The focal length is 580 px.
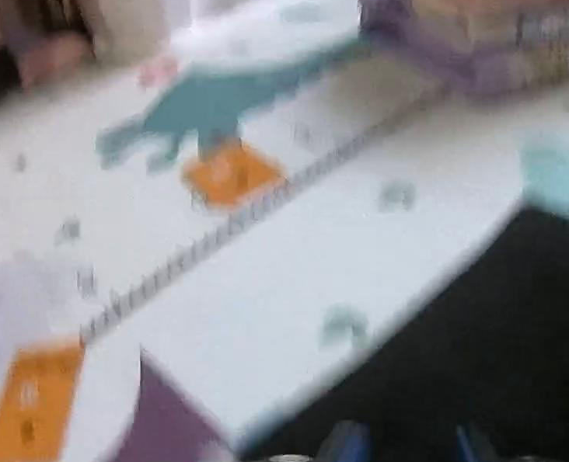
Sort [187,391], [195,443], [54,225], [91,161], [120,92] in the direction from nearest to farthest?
[195,443], [187,391], [54,225], [91,161], [120,92]

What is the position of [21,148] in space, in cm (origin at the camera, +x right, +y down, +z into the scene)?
(-31.0, -10.1, 62.1)

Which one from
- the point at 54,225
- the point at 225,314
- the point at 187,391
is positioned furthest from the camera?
the point at 54,225

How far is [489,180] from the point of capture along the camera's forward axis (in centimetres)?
36.9

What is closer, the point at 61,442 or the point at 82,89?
the point at 61,442

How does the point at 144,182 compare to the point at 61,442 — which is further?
the point at 144,182

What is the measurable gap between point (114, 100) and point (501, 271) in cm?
51.5

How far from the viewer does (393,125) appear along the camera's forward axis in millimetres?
453

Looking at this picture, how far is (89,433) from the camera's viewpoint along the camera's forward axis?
275 millimetres

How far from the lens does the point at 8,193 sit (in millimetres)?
531

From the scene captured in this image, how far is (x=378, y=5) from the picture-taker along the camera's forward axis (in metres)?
0.540

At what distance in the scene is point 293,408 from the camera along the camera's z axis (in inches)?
10.21

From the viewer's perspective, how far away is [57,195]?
49.6 centimetres

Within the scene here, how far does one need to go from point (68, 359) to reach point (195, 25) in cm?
56.0

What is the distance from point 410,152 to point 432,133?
0.109ft

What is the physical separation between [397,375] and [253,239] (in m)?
0.152

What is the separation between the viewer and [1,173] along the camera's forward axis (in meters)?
0.579

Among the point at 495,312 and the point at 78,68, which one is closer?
the point at 495,312

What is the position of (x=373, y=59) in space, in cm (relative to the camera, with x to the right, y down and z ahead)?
(8.6, -17.9, 57.6)

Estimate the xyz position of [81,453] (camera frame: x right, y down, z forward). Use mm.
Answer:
(-108, 107, 266)

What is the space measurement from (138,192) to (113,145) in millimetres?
115

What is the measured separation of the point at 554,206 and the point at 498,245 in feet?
0.184

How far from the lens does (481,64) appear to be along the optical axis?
43.3 cm
